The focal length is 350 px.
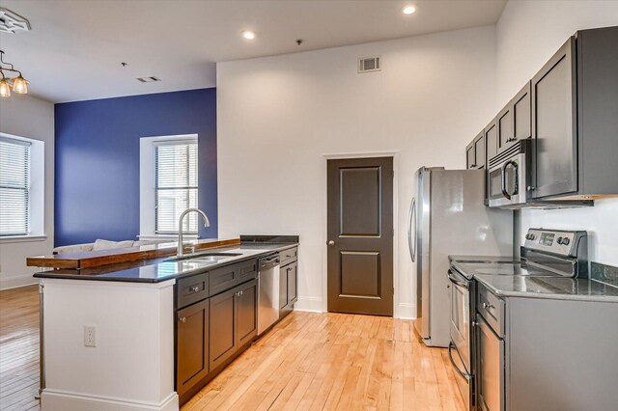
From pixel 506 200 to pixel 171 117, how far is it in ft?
18.4

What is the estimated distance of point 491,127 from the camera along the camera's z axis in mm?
3180

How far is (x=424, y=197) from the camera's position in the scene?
3.52m

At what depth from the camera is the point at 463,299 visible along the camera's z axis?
2.47 metres

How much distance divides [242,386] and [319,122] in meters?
3.39

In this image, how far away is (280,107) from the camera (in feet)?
16.5

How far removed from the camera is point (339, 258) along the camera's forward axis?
469cm

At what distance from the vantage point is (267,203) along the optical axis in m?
5.03

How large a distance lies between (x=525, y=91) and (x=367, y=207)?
251cm

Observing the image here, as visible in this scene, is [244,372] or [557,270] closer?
[557,270]

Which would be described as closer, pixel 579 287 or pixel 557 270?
pixel 579 287

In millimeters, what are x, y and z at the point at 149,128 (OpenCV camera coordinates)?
(-2897, -1392, 6422)

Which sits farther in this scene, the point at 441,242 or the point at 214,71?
the point at 214,71

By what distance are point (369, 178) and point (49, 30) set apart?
14.1 feet

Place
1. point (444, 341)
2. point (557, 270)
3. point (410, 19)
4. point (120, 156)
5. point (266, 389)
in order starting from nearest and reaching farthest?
1. point (557, 270)
2. point (266, 389)
3. point (444, 341)
4. point (410, 19)
5. point (120, 156)

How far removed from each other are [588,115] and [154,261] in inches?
117

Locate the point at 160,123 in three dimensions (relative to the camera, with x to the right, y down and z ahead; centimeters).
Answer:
(-267, -148, 637)

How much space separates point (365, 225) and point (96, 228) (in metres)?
5.22

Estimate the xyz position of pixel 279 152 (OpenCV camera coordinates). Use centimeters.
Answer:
(-42, -74, 501)

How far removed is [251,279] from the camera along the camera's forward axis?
3434mm

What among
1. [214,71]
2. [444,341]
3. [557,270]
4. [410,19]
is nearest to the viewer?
[557,270]

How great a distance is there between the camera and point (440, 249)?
11.3 ft

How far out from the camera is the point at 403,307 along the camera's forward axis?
4.48 meters
